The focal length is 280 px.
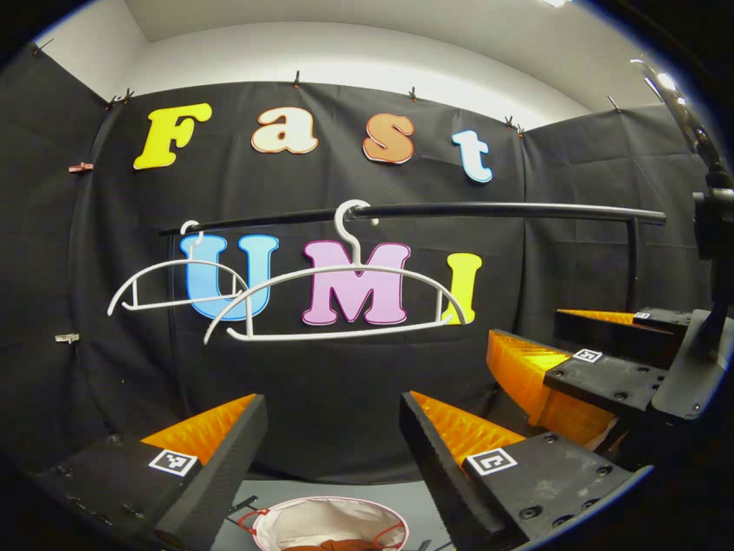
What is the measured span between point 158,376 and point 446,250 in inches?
46.53

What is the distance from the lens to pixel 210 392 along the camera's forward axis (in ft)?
2.539

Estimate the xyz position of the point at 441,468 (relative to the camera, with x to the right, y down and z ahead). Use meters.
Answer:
(0.029, 0.076, 0.072)

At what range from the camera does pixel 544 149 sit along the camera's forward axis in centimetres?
94.0

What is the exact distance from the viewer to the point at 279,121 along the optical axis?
839 millimetres

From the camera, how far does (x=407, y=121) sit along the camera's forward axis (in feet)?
3.089

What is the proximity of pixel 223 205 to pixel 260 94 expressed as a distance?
54.5 cm

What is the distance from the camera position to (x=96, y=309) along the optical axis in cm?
63.3

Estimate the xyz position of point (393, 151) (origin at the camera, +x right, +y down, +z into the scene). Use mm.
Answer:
(112, -523, 937)

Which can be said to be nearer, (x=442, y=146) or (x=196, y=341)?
(x=196, y=341)

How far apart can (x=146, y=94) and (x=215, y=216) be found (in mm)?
793

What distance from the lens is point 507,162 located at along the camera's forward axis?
1.051 metres

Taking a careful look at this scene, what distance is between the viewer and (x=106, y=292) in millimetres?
659

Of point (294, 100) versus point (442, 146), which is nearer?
point (294, 100)

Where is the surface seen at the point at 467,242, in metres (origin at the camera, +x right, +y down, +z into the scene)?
(0.383, -0.139, 0.990)

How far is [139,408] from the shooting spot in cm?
69.6

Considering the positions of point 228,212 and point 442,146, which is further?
point 442,146

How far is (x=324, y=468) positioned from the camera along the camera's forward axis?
90.4 cm

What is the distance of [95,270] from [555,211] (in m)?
1.245

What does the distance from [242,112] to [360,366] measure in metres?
1.138

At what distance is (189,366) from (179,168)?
0.796 meters
